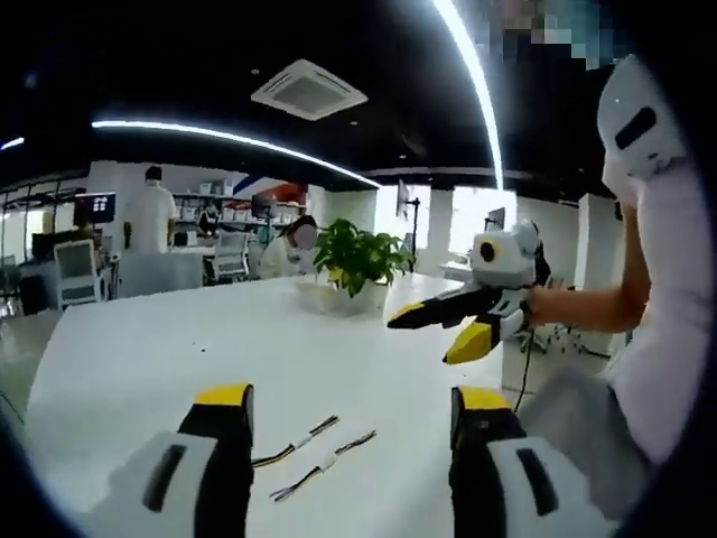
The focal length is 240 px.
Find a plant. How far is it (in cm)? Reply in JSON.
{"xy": [356, 257], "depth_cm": 80.4}
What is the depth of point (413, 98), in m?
2.143
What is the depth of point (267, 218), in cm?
398.3
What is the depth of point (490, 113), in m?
1.769
